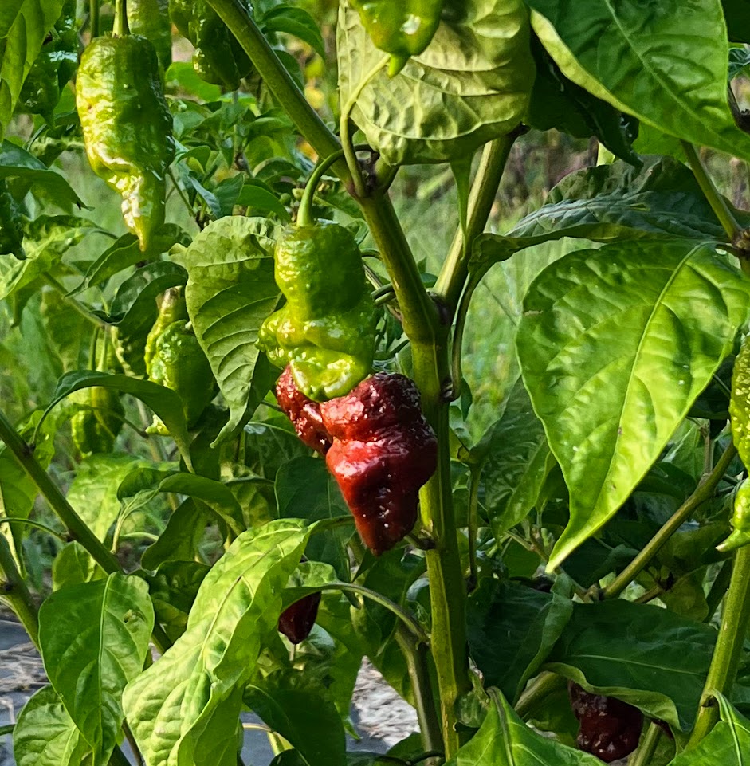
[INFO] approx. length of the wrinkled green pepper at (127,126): 7 cm
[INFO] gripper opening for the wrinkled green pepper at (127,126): 3 cm
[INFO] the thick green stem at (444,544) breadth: 1 cm
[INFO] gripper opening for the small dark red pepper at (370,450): 4 cm
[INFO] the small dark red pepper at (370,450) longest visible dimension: 7 cm
